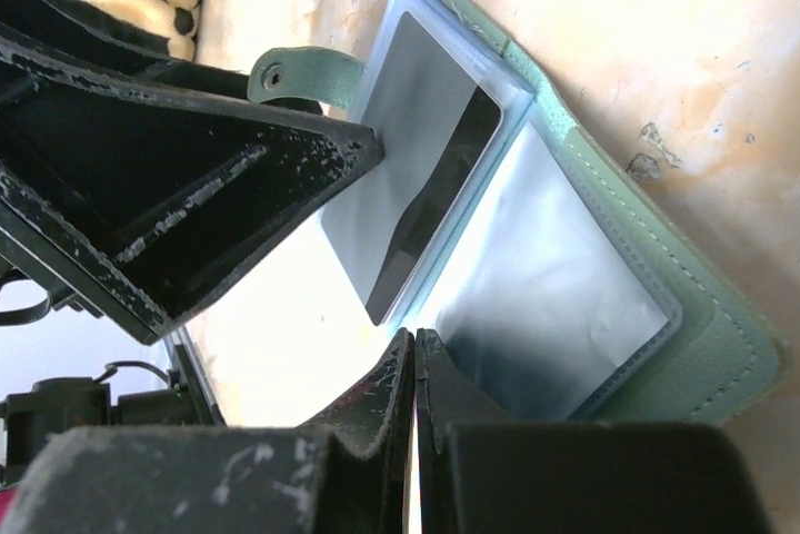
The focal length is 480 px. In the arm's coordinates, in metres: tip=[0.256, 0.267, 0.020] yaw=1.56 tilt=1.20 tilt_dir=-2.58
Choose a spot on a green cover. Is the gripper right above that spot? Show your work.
Green cover: at (720, 362)
Going straight down, the gripper lands at: (446, 334)
Gap right in the picture ≈ 0.085 m
Gap up in the picture ≈ 0.002 m
Picture right, in the arm's axes = (cos(yaw), sin(yaw)) = (cos(1.56), sin(1.56)) = (0.011, 1.000)
Picture up, in the arm's axes = (-sin(yaw), cos(yaw)) = (-1.000, 0.011)
Move = gap right × picture right + gap up × picture up = 0.085 × (0.011, 1.000) + 0.002 × (-1.000, 0.011) = (-0.001, 0.085) m
Goal = tip + move = (0.256, 0.267) + (-0.001, 0.085) = (0.255, 0.352) m
Length of the move = √((-0.001)² + 0.085²) = 0.085 m
Lined up (within 0.02 m)? 0.085 ≥ 0.02, so no
